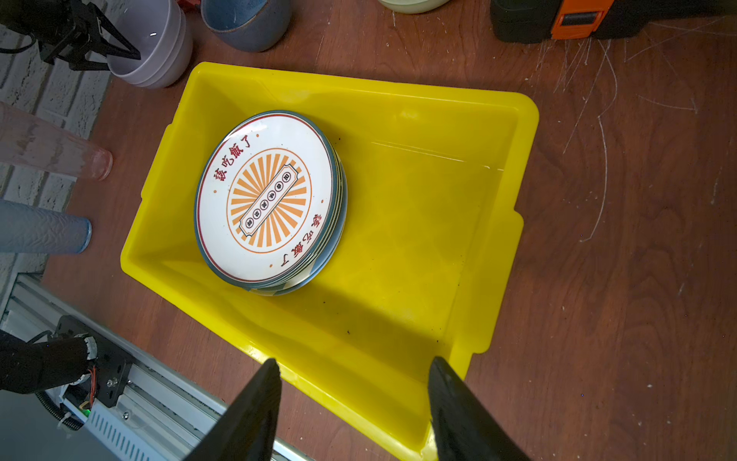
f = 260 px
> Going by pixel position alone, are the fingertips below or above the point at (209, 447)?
above
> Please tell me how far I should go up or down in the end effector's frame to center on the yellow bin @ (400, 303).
down: 10.4 cm
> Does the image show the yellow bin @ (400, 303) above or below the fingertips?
above
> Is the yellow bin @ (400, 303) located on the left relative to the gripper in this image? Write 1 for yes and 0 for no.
0
